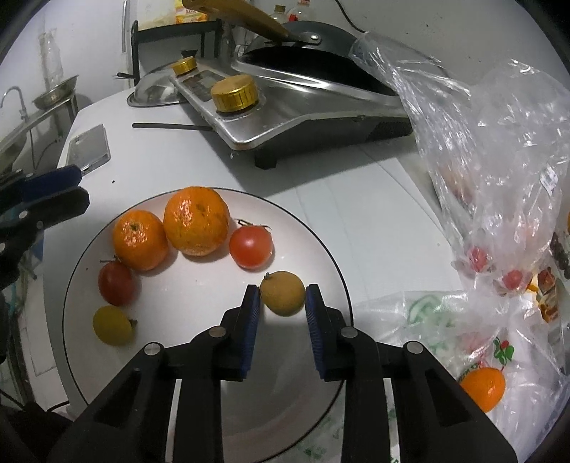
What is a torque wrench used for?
A torque wrench is used to tighten a bolt or nut to a set torque.
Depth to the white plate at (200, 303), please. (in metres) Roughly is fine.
0.13 m
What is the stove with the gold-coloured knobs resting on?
The stove is resting on the white table.
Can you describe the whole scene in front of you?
A white table holds a round white plate with a dark rim, with several orange, red and yellowish fruits or tomatoes on it. Behind the plate is a stove with gold-coloured knobs, and clear plastic bags are on the right, with an orange fruit near them. Shelving and metal cookware can be seen in the background on the left.
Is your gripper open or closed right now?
Closed around a small round fruit
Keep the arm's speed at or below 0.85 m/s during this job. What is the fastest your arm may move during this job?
My arm may move at up to 0.85 m/s.
